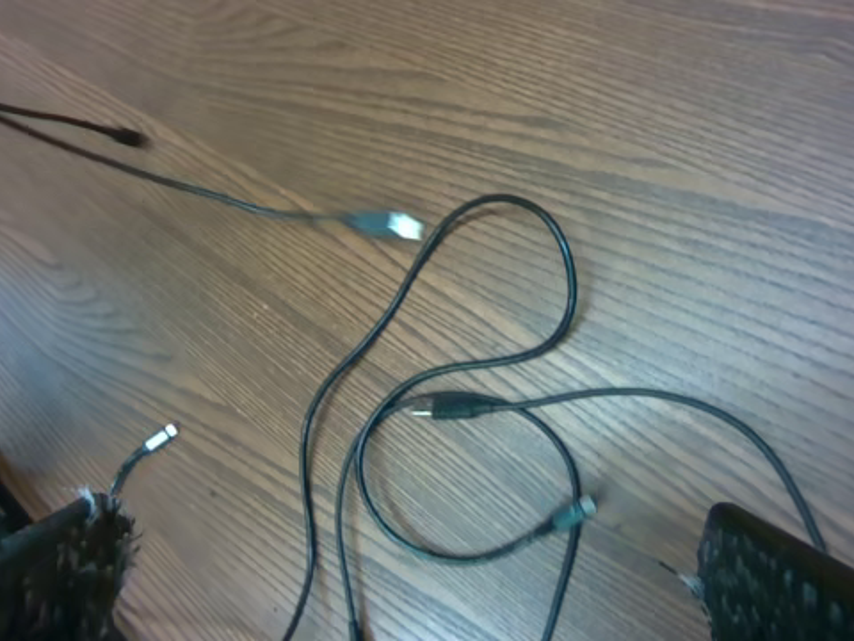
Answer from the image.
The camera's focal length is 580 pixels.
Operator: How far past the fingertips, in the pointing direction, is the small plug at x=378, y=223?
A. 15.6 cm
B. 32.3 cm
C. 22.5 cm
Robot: B
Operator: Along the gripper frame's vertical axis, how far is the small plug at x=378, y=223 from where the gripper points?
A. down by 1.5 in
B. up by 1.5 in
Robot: A
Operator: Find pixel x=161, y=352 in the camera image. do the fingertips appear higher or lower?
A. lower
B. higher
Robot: A
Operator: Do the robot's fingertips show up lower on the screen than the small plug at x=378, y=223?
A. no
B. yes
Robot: B
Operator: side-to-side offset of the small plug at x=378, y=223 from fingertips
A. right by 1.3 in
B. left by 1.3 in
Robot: B
